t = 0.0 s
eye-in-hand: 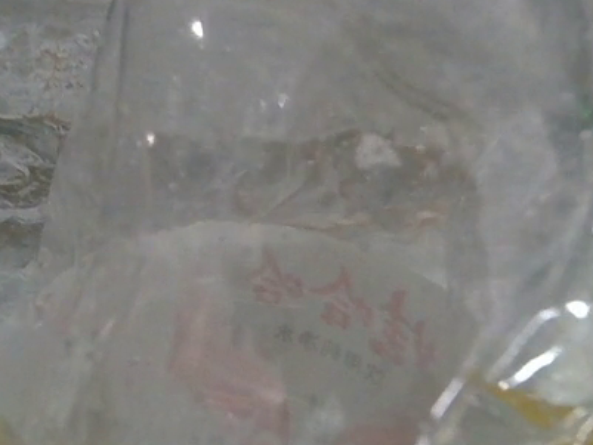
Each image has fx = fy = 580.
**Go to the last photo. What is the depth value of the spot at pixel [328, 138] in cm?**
26.5 cm

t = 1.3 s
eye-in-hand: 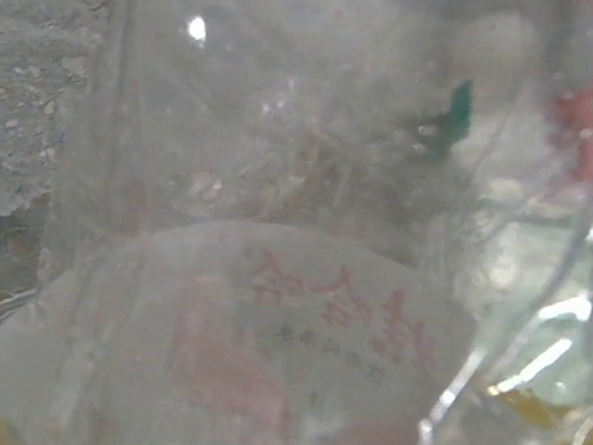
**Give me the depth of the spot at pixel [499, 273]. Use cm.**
25.9 cm

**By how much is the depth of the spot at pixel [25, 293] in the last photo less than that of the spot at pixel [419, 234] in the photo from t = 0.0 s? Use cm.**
5.2 cm

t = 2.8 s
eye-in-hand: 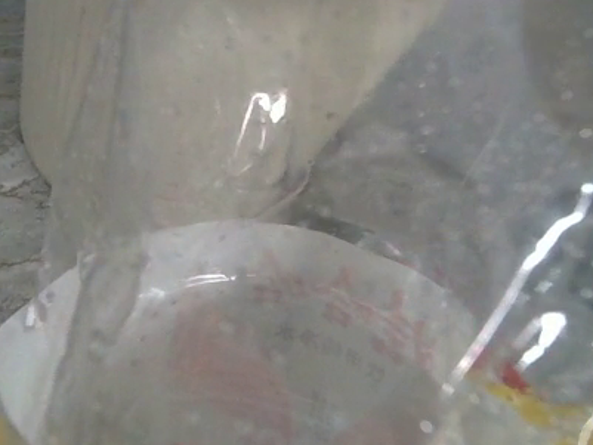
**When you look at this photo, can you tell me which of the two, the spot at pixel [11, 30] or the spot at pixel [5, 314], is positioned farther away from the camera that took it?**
The spot at pixel [11, 30]

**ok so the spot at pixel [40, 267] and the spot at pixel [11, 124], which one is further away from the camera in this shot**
The spot at pixel [11, 124]

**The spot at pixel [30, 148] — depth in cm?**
39.1 cm

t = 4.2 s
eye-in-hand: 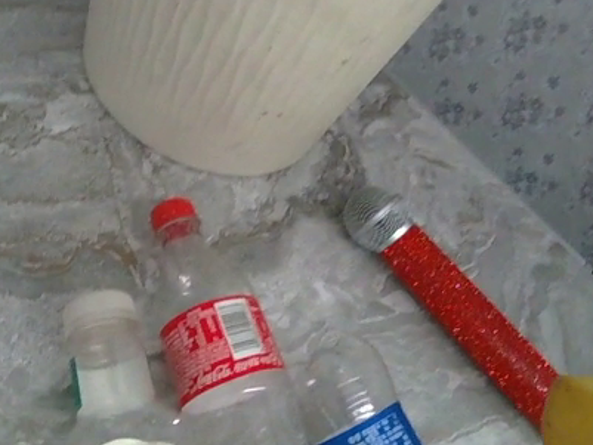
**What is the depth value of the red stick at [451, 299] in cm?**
44.7 cm

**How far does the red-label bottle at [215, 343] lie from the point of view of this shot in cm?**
31.0 cm

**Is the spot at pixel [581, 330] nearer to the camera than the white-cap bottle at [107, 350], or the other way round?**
The white-cap bottle at [107, 350]

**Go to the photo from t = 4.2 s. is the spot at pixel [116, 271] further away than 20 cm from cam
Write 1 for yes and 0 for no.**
1

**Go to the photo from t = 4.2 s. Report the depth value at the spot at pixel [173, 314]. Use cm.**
33.1 cm

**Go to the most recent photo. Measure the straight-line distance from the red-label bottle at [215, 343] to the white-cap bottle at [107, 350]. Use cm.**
5.6 cm

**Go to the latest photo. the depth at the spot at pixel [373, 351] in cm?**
34.9 cm

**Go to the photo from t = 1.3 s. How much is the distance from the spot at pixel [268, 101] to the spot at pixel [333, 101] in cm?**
3.1 cm

